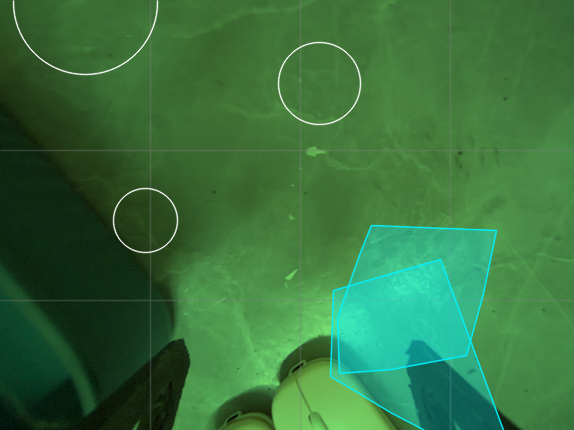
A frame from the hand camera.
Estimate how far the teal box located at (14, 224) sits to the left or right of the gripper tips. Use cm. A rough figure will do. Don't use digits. eleven centimetres to the left
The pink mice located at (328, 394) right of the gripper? yes
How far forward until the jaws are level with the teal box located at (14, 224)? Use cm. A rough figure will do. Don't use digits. two centimetres
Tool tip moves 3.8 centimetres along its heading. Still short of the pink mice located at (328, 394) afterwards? no
